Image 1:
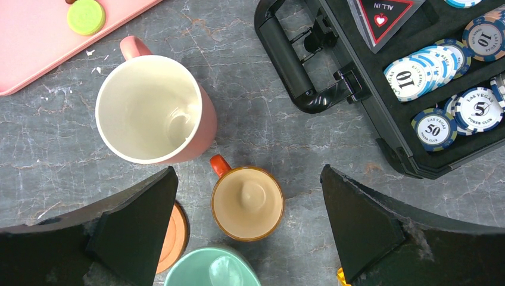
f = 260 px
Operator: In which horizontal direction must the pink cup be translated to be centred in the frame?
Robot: right
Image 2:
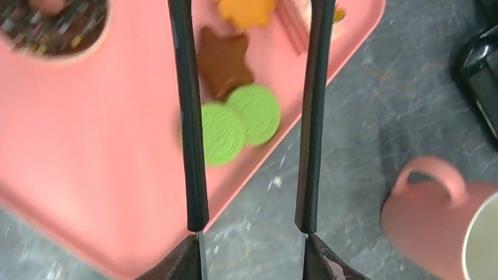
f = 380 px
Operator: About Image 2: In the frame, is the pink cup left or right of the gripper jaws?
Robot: right
